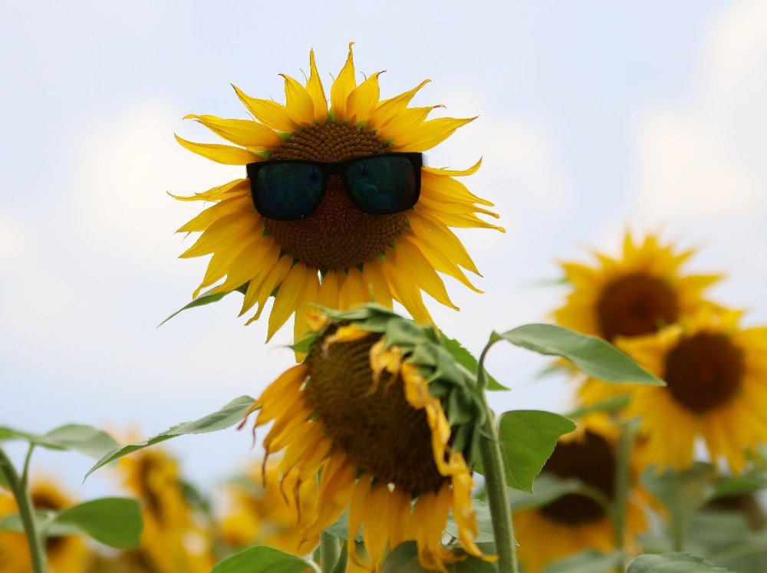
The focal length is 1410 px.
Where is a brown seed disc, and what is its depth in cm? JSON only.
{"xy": [372, 417], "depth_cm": 97.8}
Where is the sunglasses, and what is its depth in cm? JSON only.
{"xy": [355, 176], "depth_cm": 119.7}
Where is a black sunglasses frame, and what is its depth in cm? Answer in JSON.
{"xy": [340, 173], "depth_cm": 120.8}
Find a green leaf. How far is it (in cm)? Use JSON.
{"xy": [185, 428], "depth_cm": 102.5}
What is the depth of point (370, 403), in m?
0.974
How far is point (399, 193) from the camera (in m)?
1.195
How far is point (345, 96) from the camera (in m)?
1.204
